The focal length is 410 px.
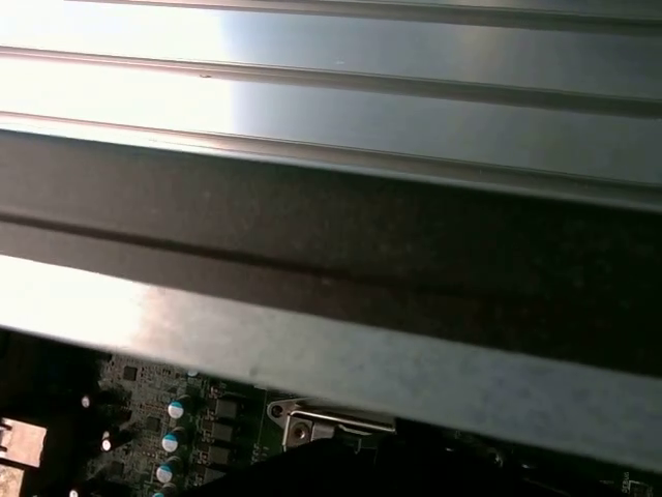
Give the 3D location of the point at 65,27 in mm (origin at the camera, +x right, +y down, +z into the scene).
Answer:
(-153, -133, 235)

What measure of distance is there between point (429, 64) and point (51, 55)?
215 millimetres

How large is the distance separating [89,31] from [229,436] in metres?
0.234

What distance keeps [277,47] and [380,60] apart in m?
0.055

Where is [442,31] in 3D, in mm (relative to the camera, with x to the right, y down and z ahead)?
(56, -110, 200)

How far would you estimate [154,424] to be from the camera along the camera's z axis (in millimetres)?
190

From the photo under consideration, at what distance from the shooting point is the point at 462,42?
0.196 metres

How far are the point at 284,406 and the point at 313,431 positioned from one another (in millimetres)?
17

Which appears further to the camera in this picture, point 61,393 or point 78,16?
point 78,16

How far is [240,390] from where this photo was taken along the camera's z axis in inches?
7.31

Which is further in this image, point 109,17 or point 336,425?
point 109,17

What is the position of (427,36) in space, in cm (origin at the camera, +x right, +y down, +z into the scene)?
(4.9, -10.8, 20.1)

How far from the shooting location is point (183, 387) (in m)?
0.190

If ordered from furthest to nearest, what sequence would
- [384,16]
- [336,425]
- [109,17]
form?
1. [109,17]
2. [384,16]
3. [336,425]

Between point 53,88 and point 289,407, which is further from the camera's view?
point 53,88

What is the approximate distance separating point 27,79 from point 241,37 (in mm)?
131

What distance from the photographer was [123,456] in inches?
7.64

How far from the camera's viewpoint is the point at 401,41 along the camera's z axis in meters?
0.203

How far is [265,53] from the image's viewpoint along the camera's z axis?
214 millimetres

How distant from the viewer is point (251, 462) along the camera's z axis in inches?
7.24

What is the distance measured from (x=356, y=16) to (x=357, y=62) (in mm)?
27

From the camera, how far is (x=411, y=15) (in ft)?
0.672

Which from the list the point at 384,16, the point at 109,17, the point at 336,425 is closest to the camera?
the point at 336,425
